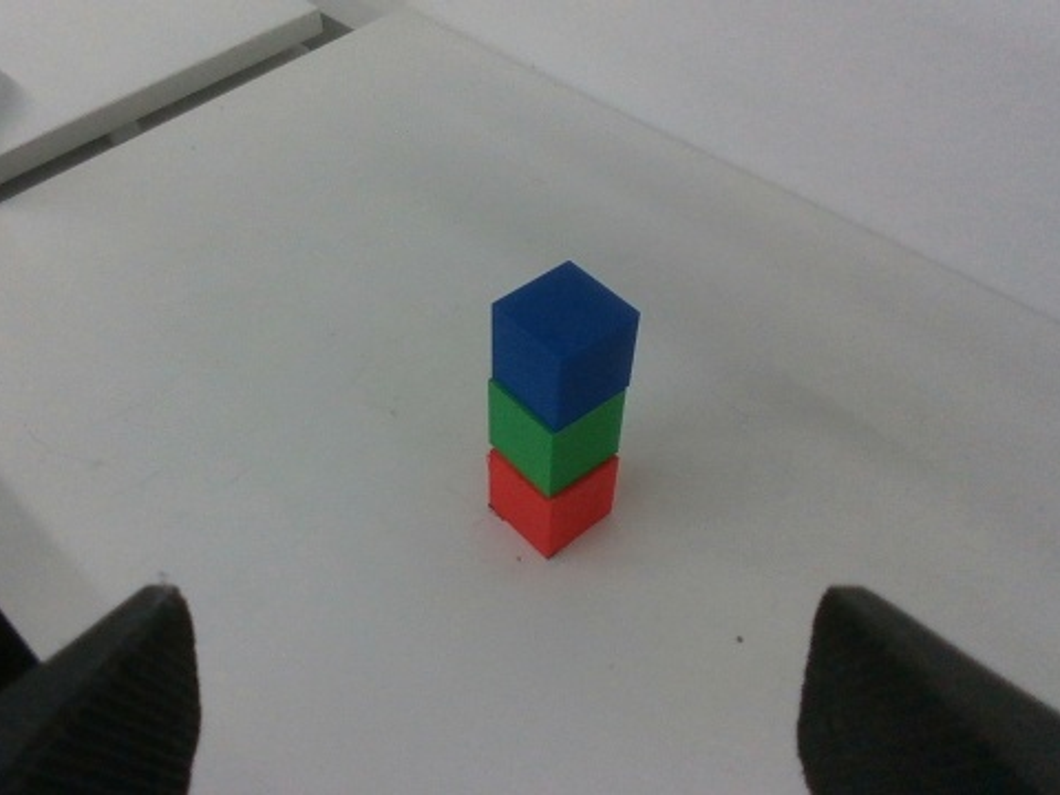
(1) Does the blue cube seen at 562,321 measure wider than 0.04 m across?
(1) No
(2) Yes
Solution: 2
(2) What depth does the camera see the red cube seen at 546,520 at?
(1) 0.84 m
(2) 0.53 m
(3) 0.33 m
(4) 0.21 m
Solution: 2
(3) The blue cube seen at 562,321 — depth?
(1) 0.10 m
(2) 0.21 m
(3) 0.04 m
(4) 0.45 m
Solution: 4
